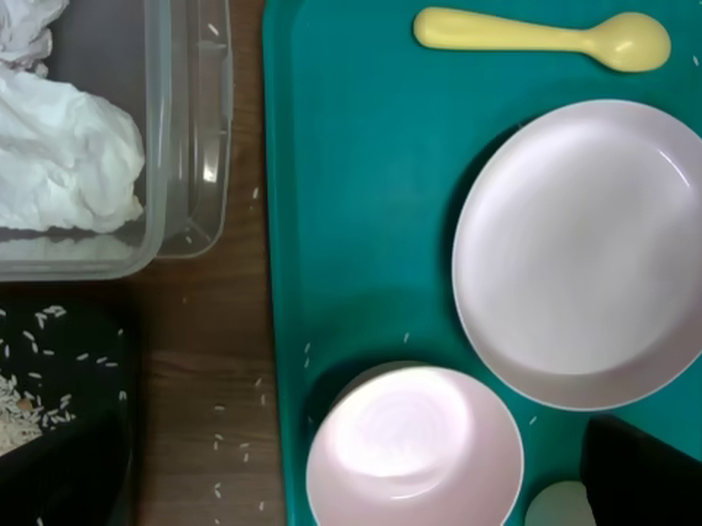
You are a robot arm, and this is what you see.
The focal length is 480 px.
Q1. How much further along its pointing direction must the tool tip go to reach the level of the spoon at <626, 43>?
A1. 23.6 centimetres

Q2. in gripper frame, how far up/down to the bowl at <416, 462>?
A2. Down by 17.2 centimetres

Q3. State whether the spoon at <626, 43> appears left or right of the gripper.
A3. Right

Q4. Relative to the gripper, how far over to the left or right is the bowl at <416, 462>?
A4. Right by 3.8 centimetres

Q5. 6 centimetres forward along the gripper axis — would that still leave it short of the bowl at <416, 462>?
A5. Yes

